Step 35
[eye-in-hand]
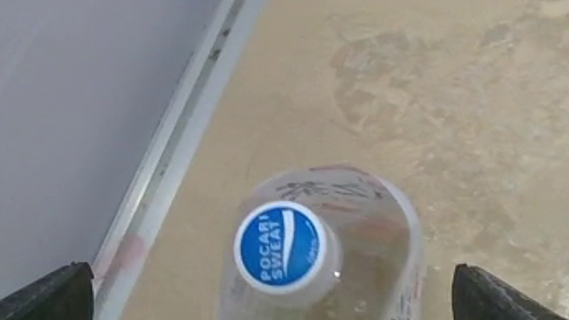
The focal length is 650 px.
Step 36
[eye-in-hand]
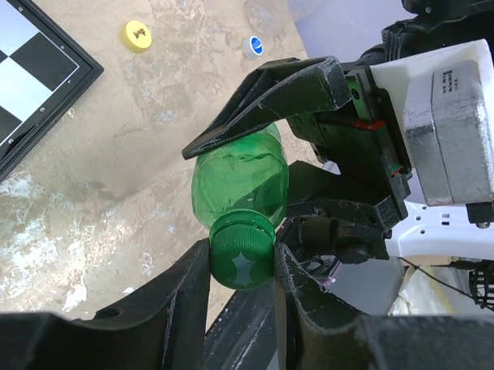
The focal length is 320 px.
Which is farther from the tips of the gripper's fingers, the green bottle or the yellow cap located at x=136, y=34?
The yellow cap.
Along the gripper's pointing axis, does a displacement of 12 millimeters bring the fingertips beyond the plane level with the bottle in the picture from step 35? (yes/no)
No.
